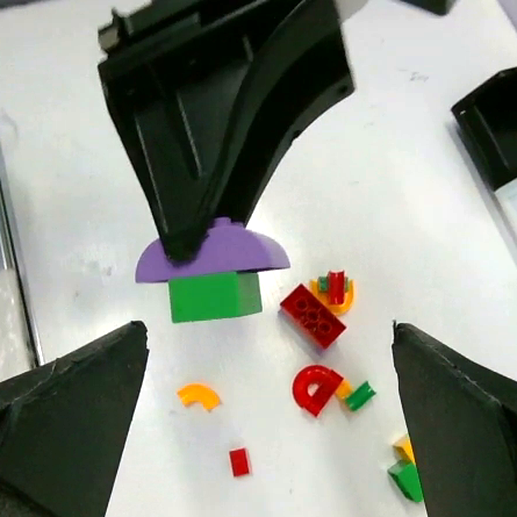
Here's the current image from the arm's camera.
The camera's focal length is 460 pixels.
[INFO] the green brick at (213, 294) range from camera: 7.5 inches
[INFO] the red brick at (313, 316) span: 2.5 inches
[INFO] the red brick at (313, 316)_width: 1.2 inches
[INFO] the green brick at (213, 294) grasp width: 0.7 inches
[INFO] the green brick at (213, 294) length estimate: 1.6 inches
